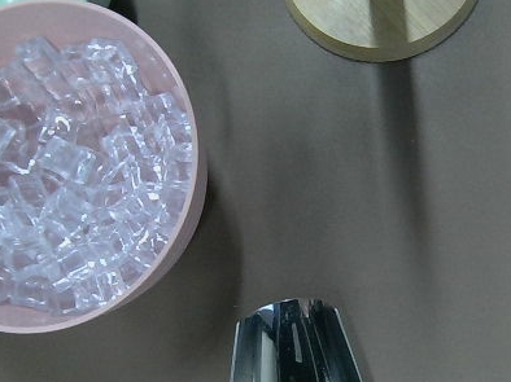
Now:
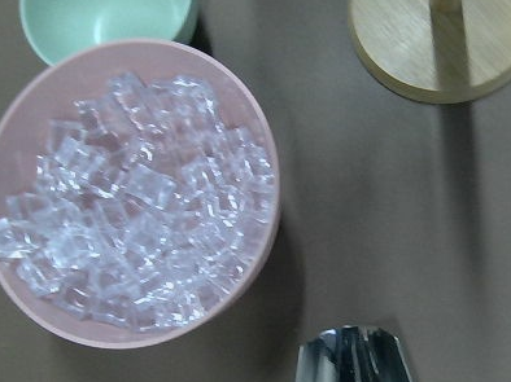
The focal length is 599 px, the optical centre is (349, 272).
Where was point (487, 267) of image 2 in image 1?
[430, 232]
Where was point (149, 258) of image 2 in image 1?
[68, 236]
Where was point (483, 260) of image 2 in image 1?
[426, 226]
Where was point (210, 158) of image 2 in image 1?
[133, 128]
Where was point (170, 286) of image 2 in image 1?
[91, 265]
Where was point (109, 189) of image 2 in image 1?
[26, 165]
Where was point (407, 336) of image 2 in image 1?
[350, 307]
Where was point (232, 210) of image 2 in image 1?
[158, 182]
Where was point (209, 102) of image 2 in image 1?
[128, 68]
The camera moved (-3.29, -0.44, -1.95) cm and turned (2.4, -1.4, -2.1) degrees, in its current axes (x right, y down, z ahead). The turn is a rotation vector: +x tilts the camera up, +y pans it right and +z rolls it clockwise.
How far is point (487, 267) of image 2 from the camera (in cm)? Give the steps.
Same point in image 1: (430, 232)
Lens distortion: small
Corrected for the turn = (430, 232) rotated by (-2.4, 1.4, 2.1) degrees = (446, 260)
Shift in x = 446 − 487 = -41 px
Pixels from centre = 446 − 349 = 97 px
Depth = (focal length × move right − pixels from centre × move ahead) ÷ shift = (599 × (-3.29) − 97 × (-1.95)) ÷ (-41) = (-1970.71 − (-189.15)) ÷ (-41) = -1781.56 ÷ (-41) = 43.5 cm
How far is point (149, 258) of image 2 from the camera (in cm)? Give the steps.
Same point in image 1: (68, 236)
Lens distortion: small
Corrected for the turn = (68, 236) rotated by (-2.4, 1.4, 2.1) degrees = (87, 252)
Shift in x = 87 − 149 = -62 px
Pixels from centre = 87 − 349 = -262 px
Depth = (focal length × move right − pixels from centre × move ahead) ÷ shift = (599 × (-3.29) − (-262) × (-1.95)) ÷ (-62) = (-1970.71 − 510.9) ÷ (-62) = -2481.61 ÷ (-62) = 40.0 cm
